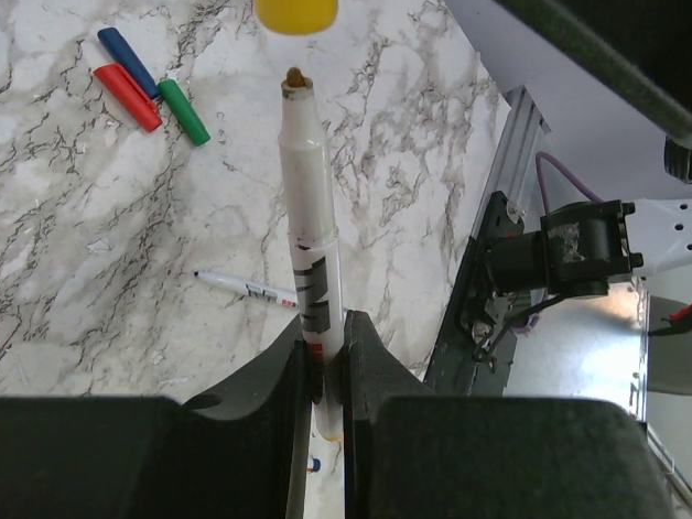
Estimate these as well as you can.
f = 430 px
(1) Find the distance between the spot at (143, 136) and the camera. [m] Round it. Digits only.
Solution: 0.26
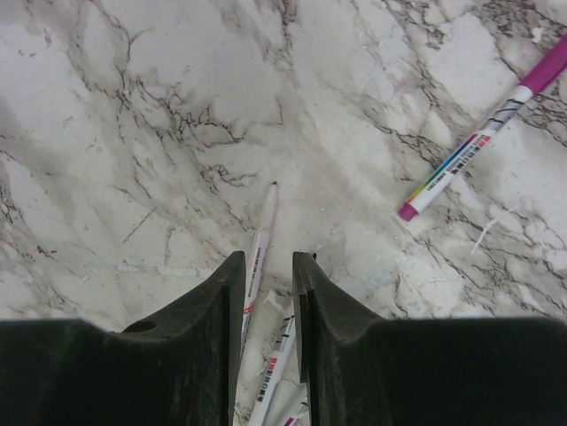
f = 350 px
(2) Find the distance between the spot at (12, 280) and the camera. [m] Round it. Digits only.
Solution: 0.23
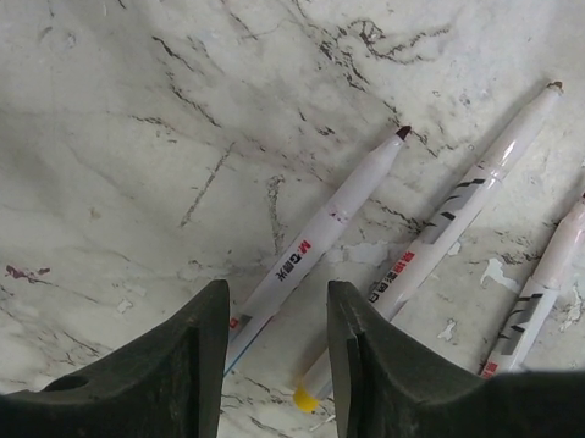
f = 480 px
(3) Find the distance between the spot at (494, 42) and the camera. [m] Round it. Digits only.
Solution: 0.13
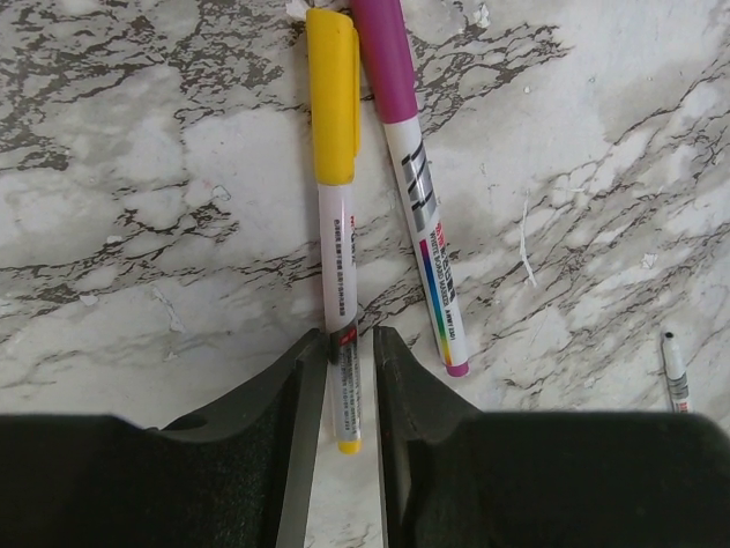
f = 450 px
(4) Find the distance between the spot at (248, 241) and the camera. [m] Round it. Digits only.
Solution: 0.13
